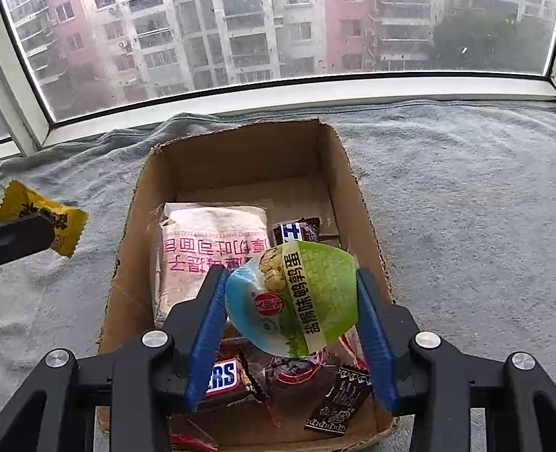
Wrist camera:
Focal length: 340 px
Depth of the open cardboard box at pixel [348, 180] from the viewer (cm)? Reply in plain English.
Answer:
Along the camera's viewing axis, the open cardboard box at pixel [348, 180] is 24.4cm out.
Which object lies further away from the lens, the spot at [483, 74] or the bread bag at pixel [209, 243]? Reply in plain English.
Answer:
Of the spot at [483, 74] and the bread bag at pixel [209, 243], the one farther from the camera is the spot at [483, 74].
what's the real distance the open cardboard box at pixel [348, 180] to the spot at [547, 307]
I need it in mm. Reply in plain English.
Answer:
The direct distance between the open cardboard box at pixel [348, 180] and the spot at [547, 307] works out to 201mm.
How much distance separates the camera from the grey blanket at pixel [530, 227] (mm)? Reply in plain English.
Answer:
The z-distance from the camera to the grey blanket at pixel [530, 227] is 252mm.
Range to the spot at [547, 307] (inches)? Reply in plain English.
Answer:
The distance from the camera to the spot at [547, 307] is 8.0in.
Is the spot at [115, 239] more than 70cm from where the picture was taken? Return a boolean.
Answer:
false
